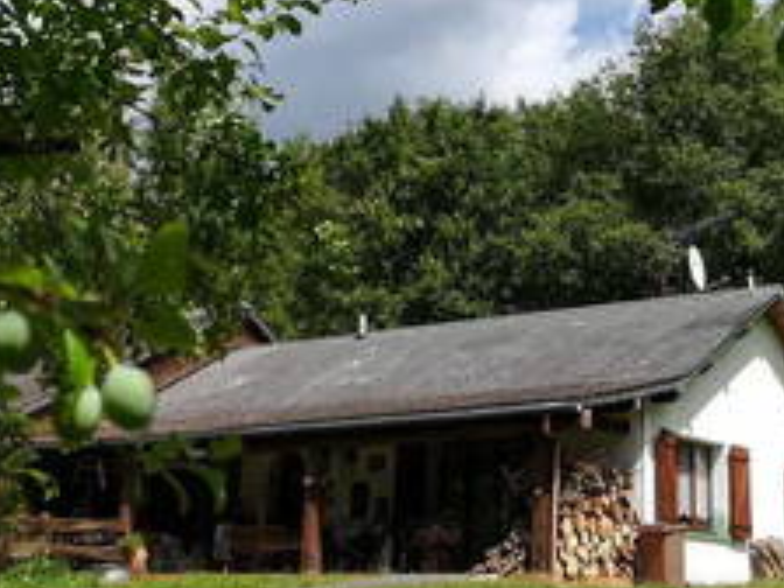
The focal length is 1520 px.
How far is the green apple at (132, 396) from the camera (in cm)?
96.0
